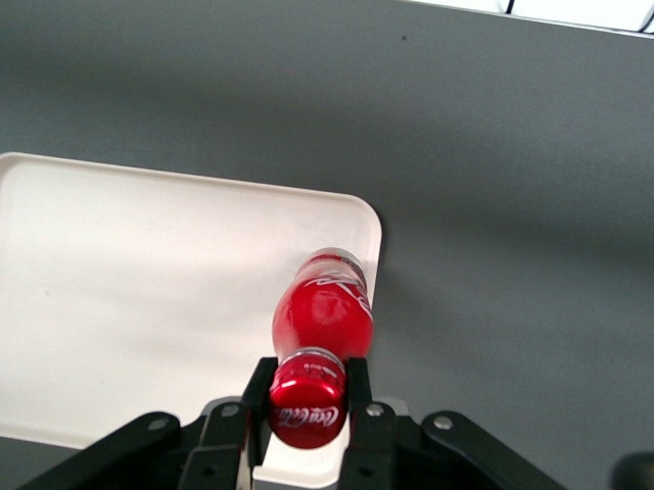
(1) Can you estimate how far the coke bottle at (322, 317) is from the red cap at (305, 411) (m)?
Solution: 0.05
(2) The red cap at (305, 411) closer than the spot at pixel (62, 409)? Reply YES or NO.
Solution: YES
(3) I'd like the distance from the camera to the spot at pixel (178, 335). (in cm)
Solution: 36
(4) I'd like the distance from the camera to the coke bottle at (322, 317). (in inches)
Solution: 7
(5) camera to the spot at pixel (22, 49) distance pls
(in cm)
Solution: 37
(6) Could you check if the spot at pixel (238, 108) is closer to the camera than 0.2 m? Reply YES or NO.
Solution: NO
